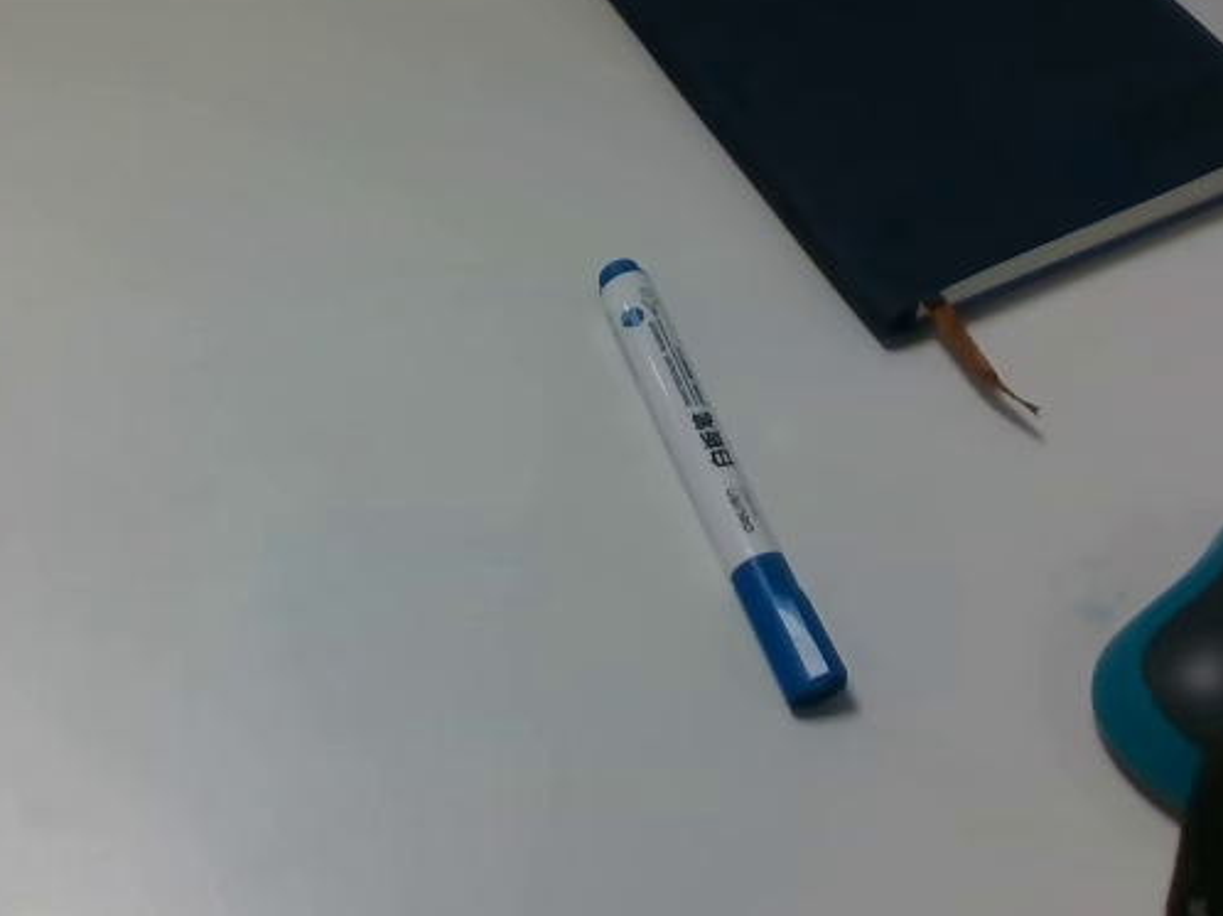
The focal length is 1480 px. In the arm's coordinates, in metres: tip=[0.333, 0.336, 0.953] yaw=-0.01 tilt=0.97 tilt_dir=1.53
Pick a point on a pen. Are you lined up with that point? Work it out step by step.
Pen: at (718, 482)
Spot straight below the gripper: below the picture
Offset right in the picture: about 0.066 m
Offset up in the picture: about 0.174 m
Picture right, in the arm's axes = (cos(yaw), sin(yaw)) = (cos(-0.01), sin(-0.01)) = (1.000, -0.010)
Picture up, in the arm's axes = (-sin(yaw), cos(yaw)) = (0.010, 1.000)
Move = offset right * picture right + offset up * picture up = 0.066 * (1.000, -0.010) + 0.174 * (0.010, 1.000) = (0.068, 0.173) m
Target = tip + move = (0.333, 0.336) + (0.068, 0.173) = (0.401, 0.509) m
Length of the move = sqrt(0.068^2 + 0.173^2) = 0.186 m
Lined up (within 0.02 m)? 0.186 >= 0.02, so no
